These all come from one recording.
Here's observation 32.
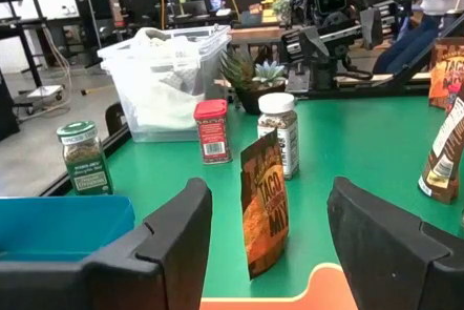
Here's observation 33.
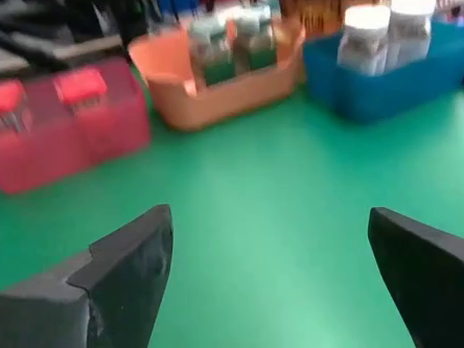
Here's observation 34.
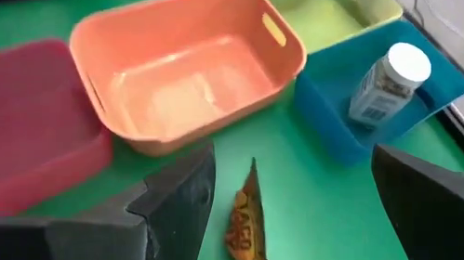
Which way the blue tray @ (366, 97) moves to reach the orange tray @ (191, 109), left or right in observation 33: left.
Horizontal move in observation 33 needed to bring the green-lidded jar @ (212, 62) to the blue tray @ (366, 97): right.
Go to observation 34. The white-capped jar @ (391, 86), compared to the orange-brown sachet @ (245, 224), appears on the right side in the image.
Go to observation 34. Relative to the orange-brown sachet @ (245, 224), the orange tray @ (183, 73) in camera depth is farther.
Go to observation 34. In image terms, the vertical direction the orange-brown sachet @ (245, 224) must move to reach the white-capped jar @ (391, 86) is up.
